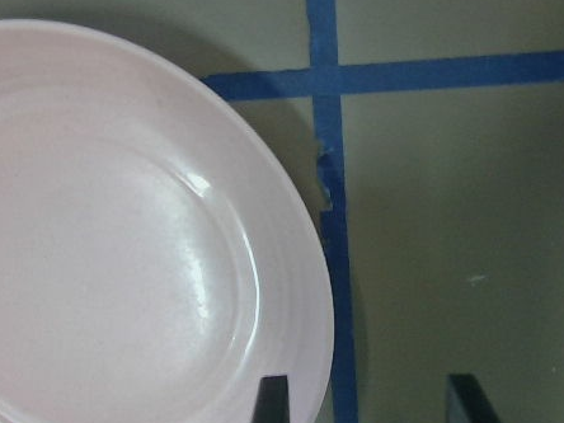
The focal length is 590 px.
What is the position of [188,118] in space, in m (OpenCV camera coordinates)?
(-0.032, -0.032, 0.206)

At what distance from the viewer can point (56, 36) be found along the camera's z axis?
0.198 metres

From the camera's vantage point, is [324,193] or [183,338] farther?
[183,338]

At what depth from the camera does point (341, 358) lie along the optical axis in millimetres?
232

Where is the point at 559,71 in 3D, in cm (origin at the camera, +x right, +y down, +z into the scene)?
(9.1, -4.6, 18.7)

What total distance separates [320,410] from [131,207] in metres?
0.110

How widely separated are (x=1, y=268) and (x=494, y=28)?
0.680ft

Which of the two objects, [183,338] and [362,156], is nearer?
[362,156]

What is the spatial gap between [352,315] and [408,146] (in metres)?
0.069

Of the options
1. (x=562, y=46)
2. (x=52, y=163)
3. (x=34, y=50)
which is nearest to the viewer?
(x=562, y=46)

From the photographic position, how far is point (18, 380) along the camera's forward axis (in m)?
0.258

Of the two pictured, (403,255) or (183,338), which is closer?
(403,255)

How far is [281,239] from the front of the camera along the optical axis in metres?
0.220

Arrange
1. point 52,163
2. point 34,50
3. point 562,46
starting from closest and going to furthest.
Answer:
point 562,46
point 34,50
point 52,163

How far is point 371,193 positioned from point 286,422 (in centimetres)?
9.8

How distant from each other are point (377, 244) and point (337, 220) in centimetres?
1.7

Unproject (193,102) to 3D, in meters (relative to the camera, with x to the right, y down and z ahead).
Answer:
(-0.029, -0.036, 0.198)

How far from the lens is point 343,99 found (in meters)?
0.203

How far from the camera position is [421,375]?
0.227 meters

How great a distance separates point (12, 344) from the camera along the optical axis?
25.4 cm

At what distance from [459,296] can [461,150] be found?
0.055 meters

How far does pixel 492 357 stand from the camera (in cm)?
21.9

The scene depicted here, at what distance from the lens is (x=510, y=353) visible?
21.7 cm
